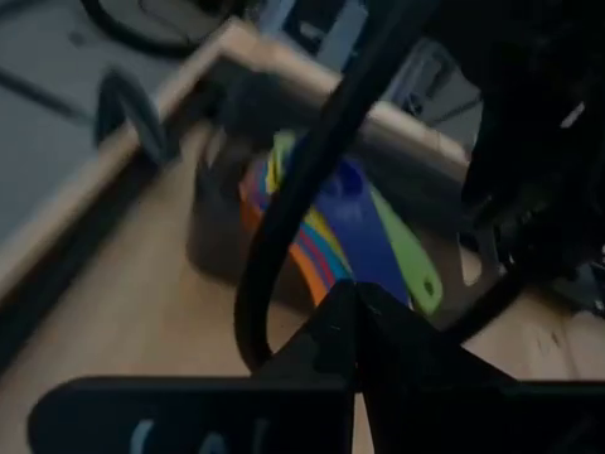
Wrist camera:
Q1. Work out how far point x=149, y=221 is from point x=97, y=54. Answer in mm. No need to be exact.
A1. 1529

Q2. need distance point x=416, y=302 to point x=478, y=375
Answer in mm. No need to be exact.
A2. 178

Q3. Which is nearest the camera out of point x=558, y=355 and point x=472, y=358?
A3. point x=472, y=358

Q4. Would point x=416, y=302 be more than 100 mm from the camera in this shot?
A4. Yes.

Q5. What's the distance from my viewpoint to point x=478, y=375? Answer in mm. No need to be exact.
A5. 58

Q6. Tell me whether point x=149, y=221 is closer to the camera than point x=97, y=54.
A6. Yes.

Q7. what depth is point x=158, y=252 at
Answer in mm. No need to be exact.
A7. 251

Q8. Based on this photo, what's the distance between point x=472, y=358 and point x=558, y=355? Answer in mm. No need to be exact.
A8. 345

